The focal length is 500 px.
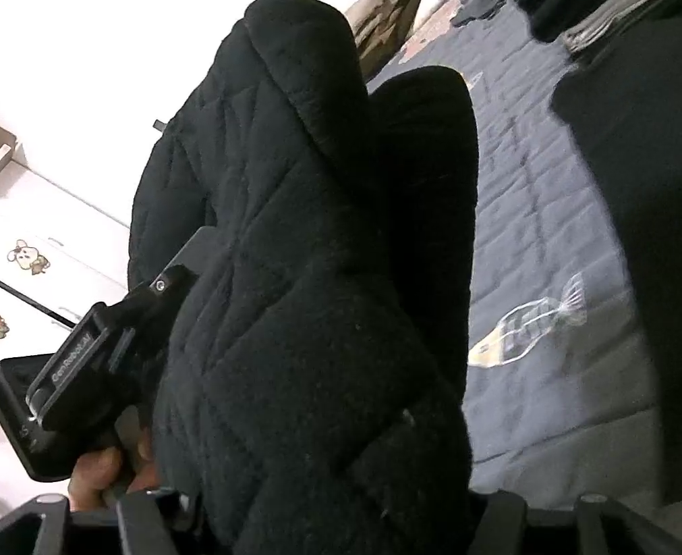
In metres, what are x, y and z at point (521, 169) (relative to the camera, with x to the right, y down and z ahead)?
(0.190, -0.118, 0.501)

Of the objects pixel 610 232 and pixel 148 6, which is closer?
pixel 610 232

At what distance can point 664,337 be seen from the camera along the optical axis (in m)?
0.25

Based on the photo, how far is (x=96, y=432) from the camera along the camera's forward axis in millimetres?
259

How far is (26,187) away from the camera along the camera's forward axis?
240.0cm

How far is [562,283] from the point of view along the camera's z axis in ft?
1.21

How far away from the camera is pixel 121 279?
2.53 metres

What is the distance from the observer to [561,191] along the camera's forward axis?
16.68 inches

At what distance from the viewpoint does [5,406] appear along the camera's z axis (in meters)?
0.26

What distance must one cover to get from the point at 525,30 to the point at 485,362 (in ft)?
1.90

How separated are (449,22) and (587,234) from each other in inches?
35.99

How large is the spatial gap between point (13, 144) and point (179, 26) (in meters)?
1.30

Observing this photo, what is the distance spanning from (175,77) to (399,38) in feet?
3.79

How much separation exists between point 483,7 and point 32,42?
2.16 m

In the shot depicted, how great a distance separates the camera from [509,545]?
0.07 meters

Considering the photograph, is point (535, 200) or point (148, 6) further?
point (148, 6)

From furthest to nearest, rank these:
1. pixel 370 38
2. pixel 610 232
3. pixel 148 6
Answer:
1. pixel 148 6
2. pixel 370 38
3. pixel 610 232

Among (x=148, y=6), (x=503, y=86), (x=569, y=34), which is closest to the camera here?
(x=569, y=34)

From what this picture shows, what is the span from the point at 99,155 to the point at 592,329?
273.5 centimetres

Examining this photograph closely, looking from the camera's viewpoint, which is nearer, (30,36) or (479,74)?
(479,74)

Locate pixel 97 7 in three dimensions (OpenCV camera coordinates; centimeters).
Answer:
(-104.4, -123.8, 180.4)

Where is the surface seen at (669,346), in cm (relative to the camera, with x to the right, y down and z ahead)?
(19.0, 3.3, 24.3)

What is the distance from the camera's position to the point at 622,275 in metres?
0.32
